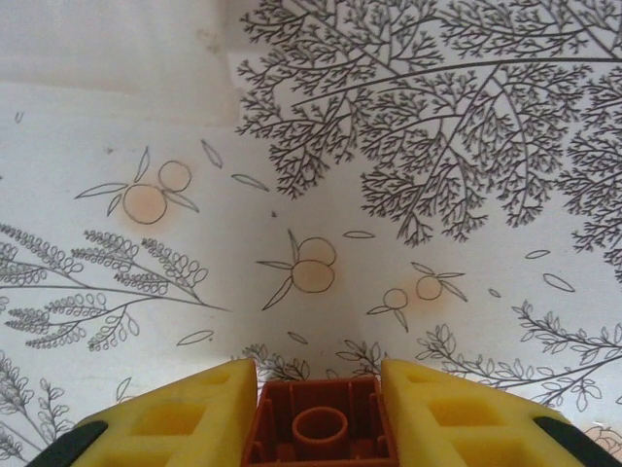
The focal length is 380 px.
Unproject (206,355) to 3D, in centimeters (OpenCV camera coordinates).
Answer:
(-3.0, 3.4, 10.5)

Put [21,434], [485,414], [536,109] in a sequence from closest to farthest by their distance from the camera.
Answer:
1. [485,414]
2. [536,109]
3. [21,434]

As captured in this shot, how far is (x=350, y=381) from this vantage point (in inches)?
3.81

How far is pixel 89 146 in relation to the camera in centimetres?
9.7

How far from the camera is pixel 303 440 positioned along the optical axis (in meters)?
0.084

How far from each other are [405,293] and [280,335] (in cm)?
3.5

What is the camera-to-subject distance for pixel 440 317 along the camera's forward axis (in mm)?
100

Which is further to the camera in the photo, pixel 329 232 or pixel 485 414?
pixel 329 232

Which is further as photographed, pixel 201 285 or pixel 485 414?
pixel 201 285

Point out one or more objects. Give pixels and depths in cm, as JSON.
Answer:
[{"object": "orange-brown lego", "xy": [316, 429], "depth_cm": 9.2}]

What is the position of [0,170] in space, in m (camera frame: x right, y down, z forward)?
(-0.083, -0.017, 0.100)

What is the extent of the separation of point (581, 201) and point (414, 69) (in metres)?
0.053

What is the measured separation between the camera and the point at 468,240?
9.7 centimetres

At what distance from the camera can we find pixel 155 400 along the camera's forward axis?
0.231 ft

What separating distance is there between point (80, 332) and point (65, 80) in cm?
6.8

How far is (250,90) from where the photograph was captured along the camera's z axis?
9.3cm

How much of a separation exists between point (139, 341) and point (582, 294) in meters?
0.120

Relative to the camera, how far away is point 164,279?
102 millimetres
